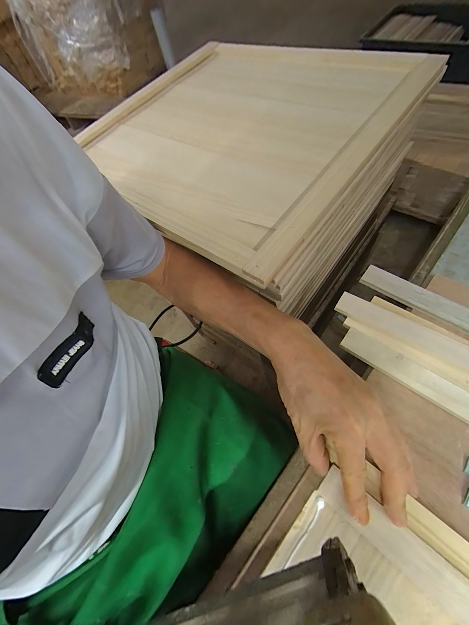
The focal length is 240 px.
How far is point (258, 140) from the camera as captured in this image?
35.1cm

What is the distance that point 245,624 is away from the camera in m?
0.143

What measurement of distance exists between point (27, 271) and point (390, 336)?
31.8cm

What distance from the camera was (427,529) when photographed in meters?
0.187

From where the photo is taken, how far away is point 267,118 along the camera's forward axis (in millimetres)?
368

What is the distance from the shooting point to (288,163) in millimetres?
315

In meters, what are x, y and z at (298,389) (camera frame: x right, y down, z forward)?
(0.052, 0.063, 0.197)

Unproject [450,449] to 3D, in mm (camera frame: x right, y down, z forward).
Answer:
(193, 122, 215)

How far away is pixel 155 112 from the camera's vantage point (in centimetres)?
45.0

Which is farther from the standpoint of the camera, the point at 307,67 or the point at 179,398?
the point at 307,67

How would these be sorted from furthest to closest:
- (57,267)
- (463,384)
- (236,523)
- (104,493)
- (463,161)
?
(463,161)
(236,523)
(463,384)
(104,493)
(57,267)

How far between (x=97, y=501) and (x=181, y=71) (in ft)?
2.521

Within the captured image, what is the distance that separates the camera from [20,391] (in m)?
0.145

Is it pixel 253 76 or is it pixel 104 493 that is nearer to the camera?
pixel 104 493

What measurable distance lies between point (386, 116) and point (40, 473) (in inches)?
19.44

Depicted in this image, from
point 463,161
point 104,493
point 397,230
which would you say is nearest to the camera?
point 104,493

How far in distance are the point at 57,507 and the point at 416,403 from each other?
0.315 meters

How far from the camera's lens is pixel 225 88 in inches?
18.28

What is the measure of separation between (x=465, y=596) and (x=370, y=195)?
1.558 feet

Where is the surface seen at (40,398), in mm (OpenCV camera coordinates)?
(-124, 55, 154)

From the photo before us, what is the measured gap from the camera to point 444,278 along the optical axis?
0.287m

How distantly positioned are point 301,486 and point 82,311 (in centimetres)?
24.3

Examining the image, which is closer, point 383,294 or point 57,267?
point 57,267
